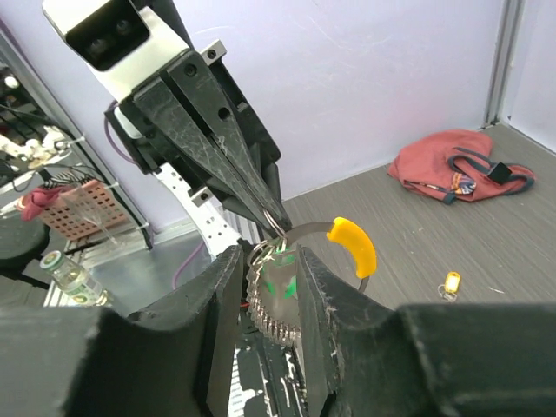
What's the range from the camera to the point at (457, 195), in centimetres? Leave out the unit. 74.2
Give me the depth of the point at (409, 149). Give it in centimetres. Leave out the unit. 86.9
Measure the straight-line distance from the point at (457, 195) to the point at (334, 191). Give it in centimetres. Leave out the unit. 28.5
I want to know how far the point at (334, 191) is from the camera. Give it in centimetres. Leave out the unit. 88.6
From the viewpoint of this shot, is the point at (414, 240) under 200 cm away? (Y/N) Y
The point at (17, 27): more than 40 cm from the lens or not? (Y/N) Y
